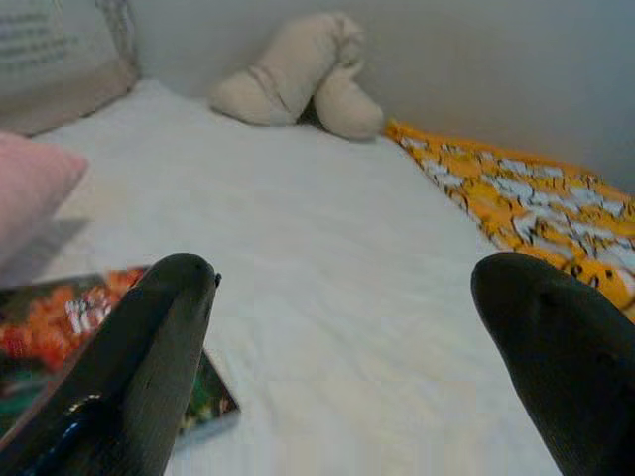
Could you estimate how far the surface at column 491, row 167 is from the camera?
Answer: 1171 millimetres
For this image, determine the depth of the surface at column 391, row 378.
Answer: 381 millimetres
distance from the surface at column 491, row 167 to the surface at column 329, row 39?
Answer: 577 millimetres
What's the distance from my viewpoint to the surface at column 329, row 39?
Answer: 1040 millimetres
